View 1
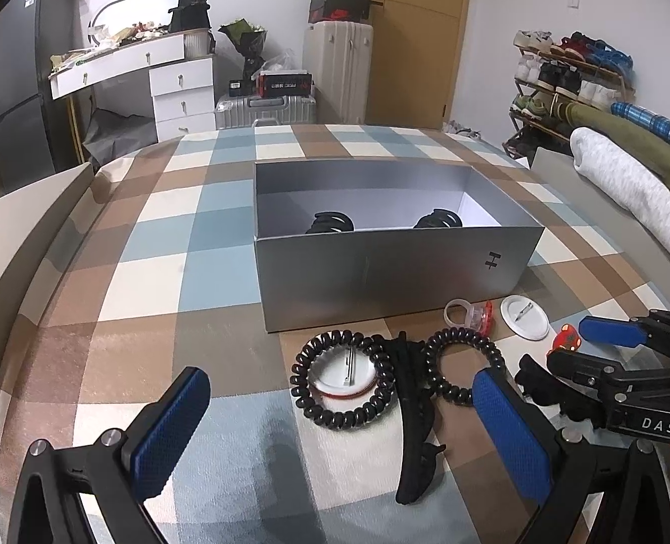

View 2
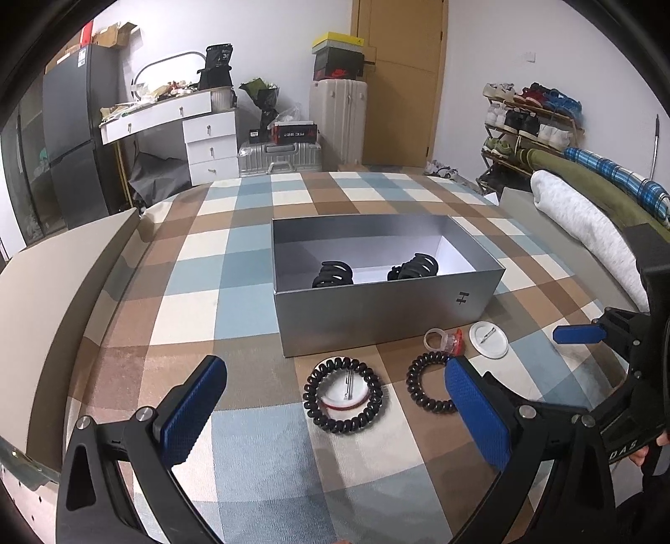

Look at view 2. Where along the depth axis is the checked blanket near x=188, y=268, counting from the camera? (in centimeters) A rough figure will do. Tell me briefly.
I'd say 26 centimeters.
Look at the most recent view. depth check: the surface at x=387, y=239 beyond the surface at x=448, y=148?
no
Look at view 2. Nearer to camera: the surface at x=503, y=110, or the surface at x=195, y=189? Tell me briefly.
Looks like the surface at x=195, y=189.
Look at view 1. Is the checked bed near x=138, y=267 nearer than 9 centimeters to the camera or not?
no
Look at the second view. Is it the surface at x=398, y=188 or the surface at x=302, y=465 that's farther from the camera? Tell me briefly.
the surface at x=398, y=188
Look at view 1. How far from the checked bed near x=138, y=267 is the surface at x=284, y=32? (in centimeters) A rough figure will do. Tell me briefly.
196 centimeters or so.
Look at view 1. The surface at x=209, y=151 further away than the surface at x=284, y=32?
no
